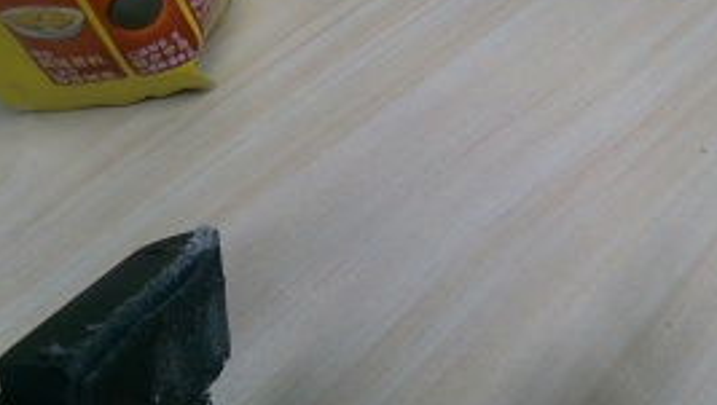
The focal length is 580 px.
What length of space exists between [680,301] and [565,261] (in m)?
0.027

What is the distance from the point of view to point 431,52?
16.5 cm

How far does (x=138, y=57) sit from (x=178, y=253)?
2.78 inches

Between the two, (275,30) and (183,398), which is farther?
(275,30)

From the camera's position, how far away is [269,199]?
0.142 meters

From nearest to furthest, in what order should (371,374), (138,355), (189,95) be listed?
(138,355) → (371,374) → (189,95)

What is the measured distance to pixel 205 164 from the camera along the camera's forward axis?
14.8cm

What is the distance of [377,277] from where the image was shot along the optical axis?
0.426ft

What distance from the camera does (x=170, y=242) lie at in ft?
0.293

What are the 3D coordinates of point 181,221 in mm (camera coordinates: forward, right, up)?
(140, -40, -4)

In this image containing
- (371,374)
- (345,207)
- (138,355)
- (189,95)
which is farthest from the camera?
(189,95)

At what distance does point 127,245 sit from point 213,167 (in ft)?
0.086

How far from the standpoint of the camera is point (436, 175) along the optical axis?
0.143 metres

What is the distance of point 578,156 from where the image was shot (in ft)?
0.472

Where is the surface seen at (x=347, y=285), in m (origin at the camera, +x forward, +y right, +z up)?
(0.129, -0.002, -0.018)

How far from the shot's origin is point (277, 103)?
0.516ft

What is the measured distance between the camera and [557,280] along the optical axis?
0.416ft

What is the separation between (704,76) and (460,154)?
0.078 meters

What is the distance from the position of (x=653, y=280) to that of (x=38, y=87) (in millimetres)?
148

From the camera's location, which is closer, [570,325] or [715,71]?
[570,325]

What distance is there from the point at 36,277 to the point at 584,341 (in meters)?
0.119

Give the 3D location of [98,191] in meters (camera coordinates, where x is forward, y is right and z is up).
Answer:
(0.145, -0.060, 0.002)

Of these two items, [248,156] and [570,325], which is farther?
[248,156]
